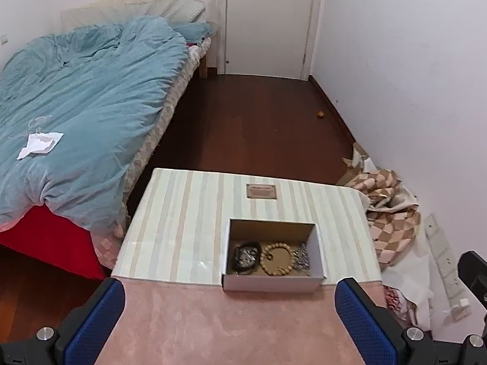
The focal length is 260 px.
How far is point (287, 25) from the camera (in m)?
1.914
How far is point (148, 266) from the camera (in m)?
0.487
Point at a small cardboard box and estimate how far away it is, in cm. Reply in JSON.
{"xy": [241, 231], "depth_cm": 51.1}
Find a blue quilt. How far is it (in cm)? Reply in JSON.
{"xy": [96, 85], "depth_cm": 79.3}
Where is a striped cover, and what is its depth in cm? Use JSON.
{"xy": [176, 235], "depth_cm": 54.1}
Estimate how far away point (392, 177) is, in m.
0.921
